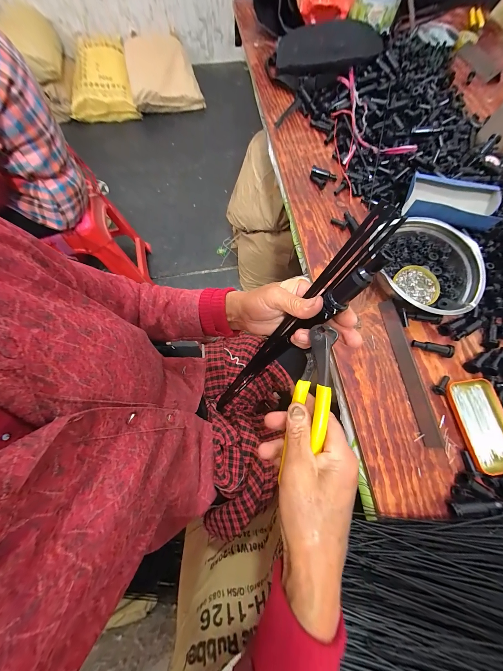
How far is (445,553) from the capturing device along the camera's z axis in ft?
1.06

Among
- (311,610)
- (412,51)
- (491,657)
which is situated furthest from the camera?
(412,51)

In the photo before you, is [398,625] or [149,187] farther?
[149,187]

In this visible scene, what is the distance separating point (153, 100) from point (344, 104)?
219.0cm

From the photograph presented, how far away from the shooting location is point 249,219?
40.38 inches

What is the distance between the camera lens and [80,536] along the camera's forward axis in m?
0.16

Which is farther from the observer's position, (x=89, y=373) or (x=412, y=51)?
(x=412, y=51)

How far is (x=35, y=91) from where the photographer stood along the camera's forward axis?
2.015 feet

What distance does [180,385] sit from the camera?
44.7 centimetres

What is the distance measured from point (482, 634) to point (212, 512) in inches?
17.11

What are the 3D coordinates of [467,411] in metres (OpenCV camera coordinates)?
(0.381, 0.134, 0.408)

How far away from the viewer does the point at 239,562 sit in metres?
0.64

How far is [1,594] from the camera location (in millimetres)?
121

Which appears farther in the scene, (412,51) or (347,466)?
(412,51)

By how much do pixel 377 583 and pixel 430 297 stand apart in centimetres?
47.3

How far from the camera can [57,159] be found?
717mm

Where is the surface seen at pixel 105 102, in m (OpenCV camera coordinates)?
(-1.183, -1.883, 1.868)

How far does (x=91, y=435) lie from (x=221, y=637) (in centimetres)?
65.2

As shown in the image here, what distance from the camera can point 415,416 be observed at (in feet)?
1.33

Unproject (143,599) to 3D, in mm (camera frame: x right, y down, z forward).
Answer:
(-396, 965, 845)

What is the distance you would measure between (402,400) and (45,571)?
48.5cm

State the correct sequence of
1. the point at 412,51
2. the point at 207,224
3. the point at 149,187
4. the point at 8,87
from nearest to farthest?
the point at 8,87 → the point at 412,51 → the point at 207,224 → the point at 149,187

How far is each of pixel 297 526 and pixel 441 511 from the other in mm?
361
